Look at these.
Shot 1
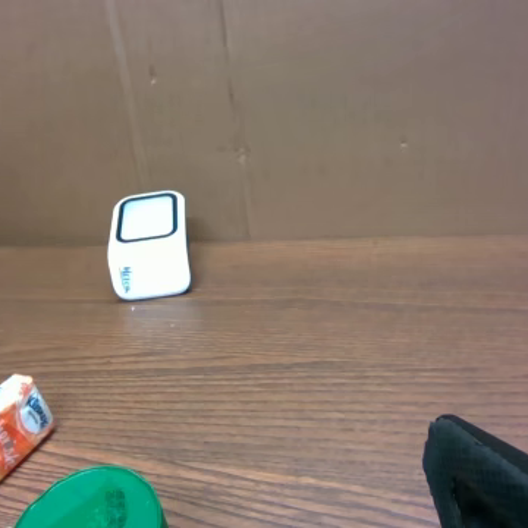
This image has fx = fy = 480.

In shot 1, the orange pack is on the left.
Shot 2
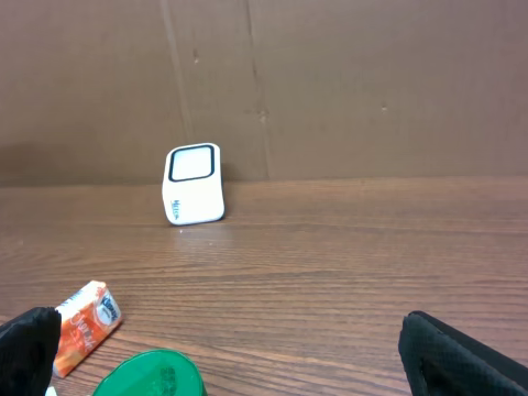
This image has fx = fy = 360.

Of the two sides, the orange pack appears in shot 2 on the left.
